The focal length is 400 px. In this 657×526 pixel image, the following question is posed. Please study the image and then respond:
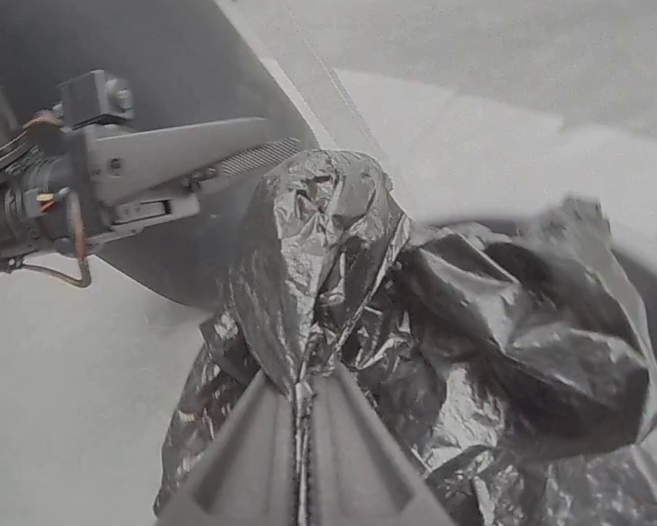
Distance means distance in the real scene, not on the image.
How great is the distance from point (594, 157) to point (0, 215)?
526mm

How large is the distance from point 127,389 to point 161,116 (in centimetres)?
44.5

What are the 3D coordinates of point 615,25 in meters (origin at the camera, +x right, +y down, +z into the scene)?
(0.419, -0.302, 0.425)

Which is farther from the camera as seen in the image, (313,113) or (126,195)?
(313,113)

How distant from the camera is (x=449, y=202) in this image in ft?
1.507

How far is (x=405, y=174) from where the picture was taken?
51.2cm

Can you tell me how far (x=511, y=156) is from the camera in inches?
17.31

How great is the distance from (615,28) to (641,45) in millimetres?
55

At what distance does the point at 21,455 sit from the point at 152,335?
0.388 meters

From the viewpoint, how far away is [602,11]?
1.458ft

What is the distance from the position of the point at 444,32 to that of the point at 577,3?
0.755ft

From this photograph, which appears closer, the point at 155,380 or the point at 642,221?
the point at 642,221

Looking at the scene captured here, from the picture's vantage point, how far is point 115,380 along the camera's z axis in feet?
1.945

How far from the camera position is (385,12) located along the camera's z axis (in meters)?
0.728

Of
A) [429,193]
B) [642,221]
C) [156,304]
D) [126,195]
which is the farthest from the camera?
[156,304]

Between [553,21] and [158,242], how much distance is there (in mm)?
631

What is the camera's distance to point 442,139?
0.505 metres

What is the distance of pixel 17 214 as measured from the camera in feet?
0.608

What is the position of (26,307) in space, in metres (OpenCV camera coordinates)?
(-0.753, 0.155, 0.869)

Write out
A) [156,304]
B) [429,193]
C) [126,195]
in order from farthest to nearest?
[156,304] > [429,193] > [126,195]

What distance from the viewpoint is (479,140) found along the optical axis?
0.474 meters

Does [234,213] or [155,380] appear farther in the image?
[155,380]

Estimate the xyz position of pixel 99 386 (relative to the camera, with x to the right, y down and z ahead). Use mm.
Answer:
(-366, 219, 605)
